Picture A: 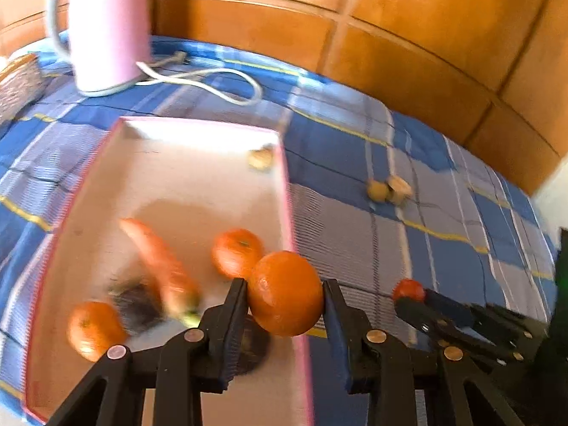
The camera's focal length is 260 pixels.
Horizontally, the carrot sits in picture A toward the left.
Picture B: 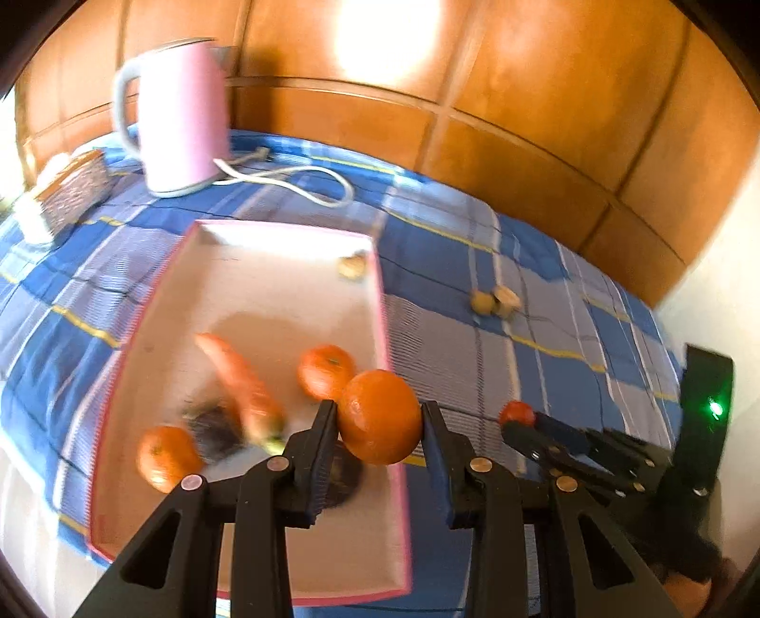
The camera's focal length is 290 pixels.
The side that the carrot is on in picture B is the left.
